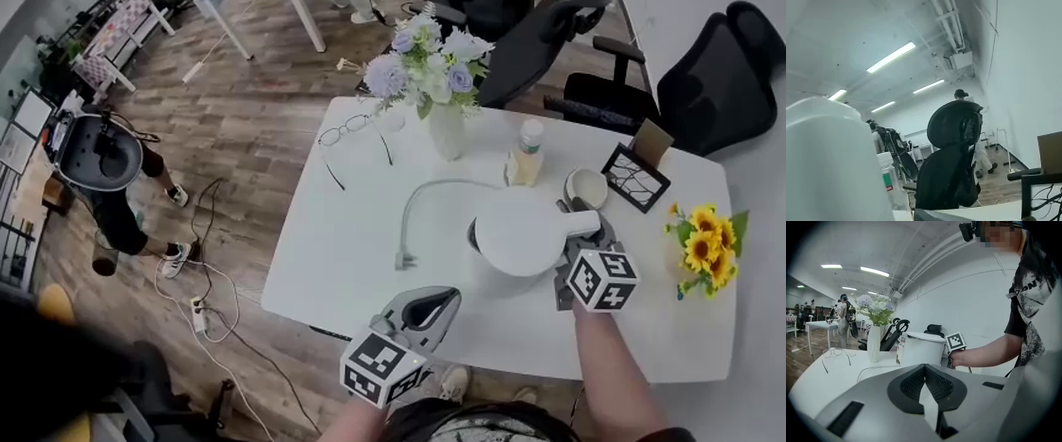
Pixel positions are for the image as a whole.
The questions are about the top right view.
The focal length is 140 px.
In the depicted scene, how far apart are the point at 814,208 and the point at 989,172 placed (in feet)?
11.323

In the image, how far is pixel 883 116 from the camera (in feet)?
18.762

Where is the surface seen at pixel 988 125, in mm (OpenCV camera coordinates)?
(2634, 527, 5760)

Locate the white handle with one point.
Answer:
[814, 171]

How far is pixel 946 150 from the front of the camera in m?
0.487

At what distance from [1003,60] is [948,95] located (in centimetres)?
355.4

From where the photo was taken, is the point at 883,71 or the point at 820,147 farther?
the point at 883,71

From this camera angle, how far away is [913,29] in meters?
3.499

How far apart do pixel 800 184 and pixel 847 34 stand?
3.750m

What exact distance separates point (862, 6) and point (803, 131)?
3.338m

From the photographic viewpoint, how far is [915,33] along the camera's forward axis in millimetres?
3654

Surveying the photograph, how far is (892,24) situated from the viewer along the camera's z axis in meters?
3.129

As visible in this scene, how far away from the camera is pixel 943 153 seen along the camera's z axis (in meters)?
0.483

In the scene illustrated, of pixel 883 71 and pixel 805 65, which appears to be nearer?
pixel 805 65

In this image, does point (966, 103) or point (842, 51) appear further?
point (842, 51)

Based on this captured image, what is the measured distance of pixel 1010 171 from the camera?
2.346 metres

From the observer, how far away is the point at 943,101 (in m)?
5.733

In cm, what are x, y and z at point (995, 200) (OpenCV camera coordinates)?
(101.2, 114.2, 164.1)
